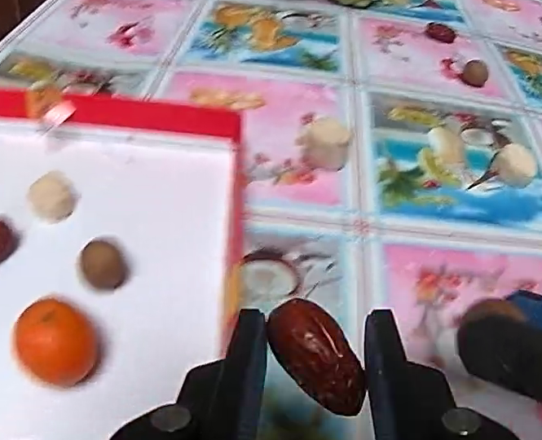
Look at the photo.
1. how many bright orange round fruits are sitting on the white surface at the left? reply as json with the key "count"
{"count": 1}
2. how far away is the red tray near x=155, y=121 from the camera in this shot
A rough figure will do.
11 inches
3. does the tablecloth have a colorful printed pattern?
yes, it has a colorful printed pattern.
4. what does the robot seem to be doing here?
picking up small food items
5. which one is more distant the longan near x=474, y=72 or the spot at x=3, y=219
the longan near x=474, y=72
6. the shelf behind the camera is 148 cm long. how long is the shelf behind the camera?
148 cm
